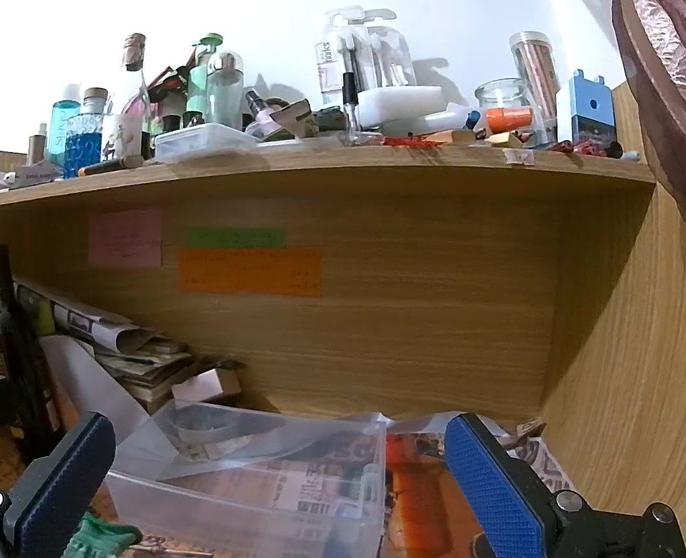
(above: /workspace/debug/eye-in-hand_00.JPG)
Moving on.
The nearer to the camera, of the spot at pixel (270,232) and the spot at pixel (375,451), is the spot at pixel (375,451).
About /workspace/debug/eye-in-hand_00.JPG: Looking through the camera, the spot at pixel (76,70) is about 520 mm away.
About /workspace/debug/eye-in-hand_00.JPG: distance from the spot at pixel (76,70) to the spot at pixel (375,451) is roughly 778 mm
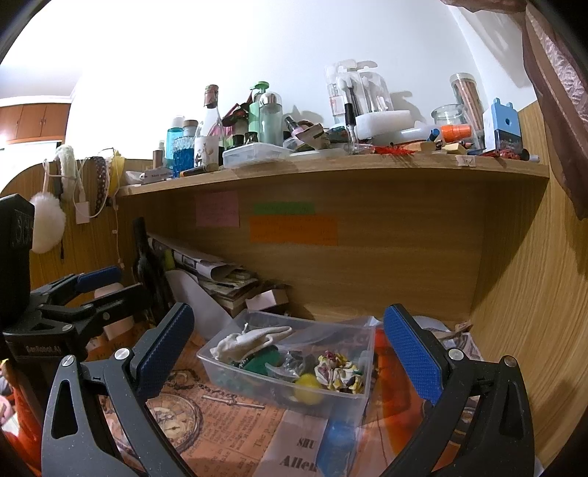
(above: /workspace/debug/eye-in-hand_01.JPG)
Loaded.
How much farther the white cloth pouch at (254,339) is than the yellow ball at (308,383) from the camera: 61 mm.
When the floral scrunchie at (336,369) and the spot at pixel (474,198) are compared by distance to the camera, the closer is the floral scrunchie at (336,369).
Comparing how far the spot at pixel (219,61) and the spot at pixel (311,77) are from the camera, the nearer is the spot at pixel (311,77).
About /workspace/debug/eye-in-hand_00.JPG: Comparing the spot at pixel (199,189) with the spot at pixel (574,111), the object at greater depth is the spot at pixel (199,189).
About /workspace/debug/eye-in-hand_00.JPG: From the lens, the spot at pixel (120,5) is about 497 mm away.
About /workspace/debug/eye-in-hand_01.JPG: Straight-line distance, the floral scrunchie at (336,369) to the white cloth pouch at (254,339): 131 mm.
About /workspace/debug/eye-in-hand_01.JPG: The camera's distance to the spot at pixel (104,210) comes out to 391 mm.
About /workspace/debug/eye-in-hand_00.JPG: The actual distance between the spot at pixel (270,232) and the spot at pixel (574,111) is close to 389 mm.
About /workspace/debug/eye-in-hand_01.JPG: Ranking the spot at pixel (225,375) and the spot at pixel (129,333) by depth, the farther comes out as the spot at pixel (129,333).
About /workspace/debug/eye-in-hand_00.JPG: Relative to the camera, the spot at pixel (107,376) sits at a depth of 408 mm.
